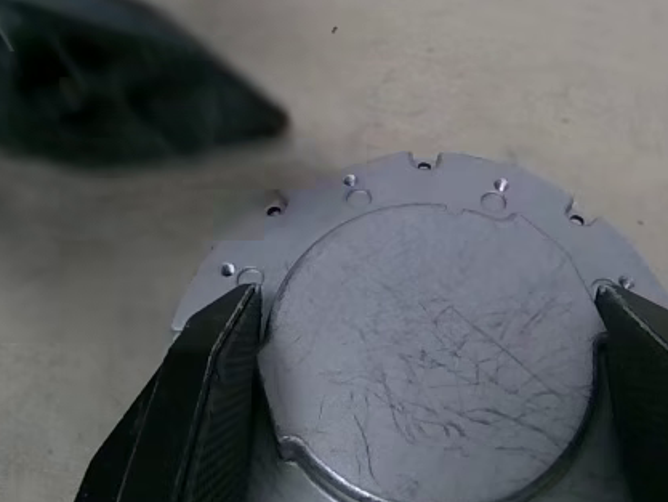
1. What distance is the motor housing seen at (x=423, y=368) from the camera at, in centimetres?
roughly 9.7 cm
2. Calculate the distance from the spot at pixel (x=478, y=61) to the motor housing seen at (x=423, y=368). Measure in centimetres.
roughly 11.6 cm
3. Quick check: how far is the spot at pixel (x=366, y=259) from the spot at pixel (x=502, y=90), in centimetres?
roughly 9.2 cm
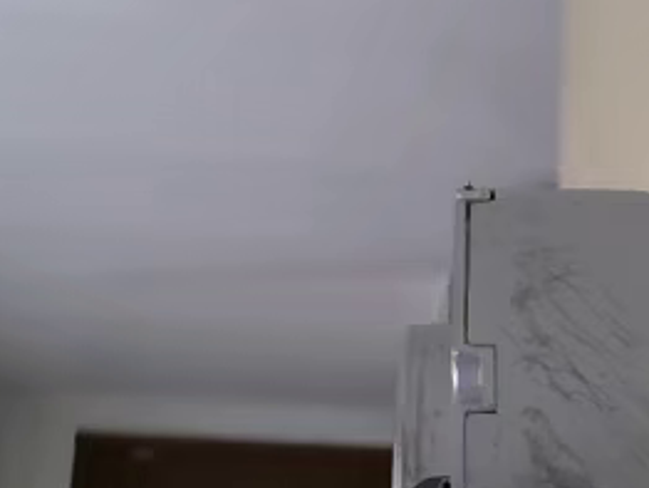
4. What distance is the spot at pixel (x=494, y=236) from the camera at, in centimetres?
roughly 10.3 cm
5. Calculate the distance from the spot at pixel (x=494, y=236) to the spot at pixel (x=618, y=320). Measure in centimetres.
roughly 1.6 cm
6. Quick check: how far is the spot at pixel (x=600, y=474) from the spot at pixel (x=595, y=362), in centimetres?
roughly 1.2 cm
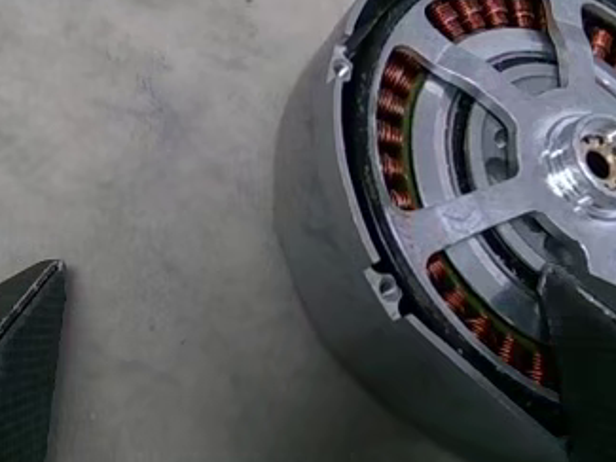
7. What distance is the motor housing seen at (x=308, y=233) from the camera at, in centimetres?
roughly 11.0 cm
8. Calculate the distance from the silver spoked rotor seen at (x=482, y=110) to the motor housing seen at (x=308, y=233). Measure in centimetres.
roughly 3.2 cm
9. Quick check: how far is the spot at pixel (x=271, y=184) from the spot at pixel (x=389, y=332), in centimetres?
roughly 3.7 cm
